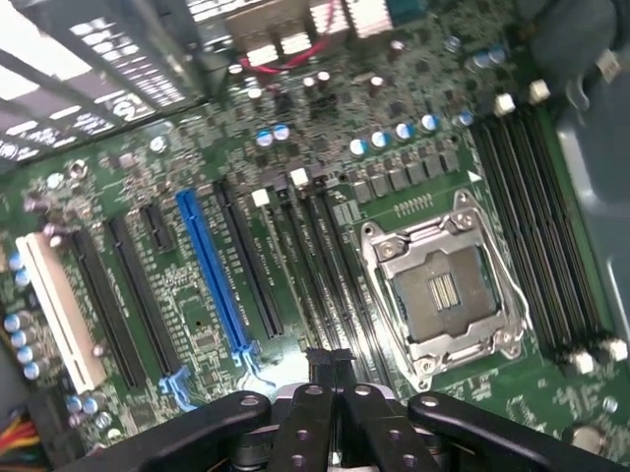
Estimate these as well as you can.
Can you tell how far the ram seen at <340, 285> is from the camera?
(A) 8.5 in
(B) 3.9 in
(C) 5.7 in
(A)
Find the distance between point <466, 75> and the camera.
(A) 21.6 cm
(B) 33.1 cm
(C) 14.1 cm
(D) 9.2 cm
(A)
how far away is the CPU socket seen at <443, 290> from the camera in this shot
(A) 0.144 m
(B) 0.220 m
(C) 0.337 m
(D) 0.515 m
(B)
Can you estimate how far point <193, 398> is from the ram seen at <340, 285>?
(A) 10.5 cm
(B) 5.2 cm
(A)
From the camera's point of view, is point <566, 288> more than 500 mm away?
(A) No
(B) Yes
(A)
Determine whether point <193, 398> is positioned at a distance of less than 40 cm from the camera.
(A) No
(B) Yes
(B)
